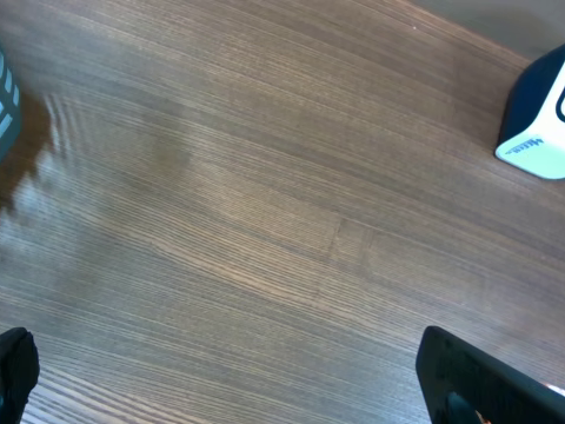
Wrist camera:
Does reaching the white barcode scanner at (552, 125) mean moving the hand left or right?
Right

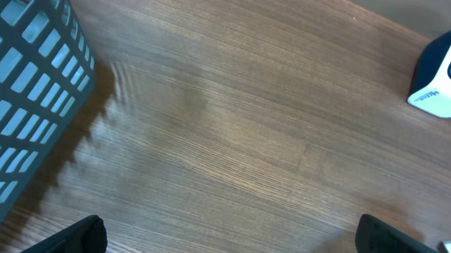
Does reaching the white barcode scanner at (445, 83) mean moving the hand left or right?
Right

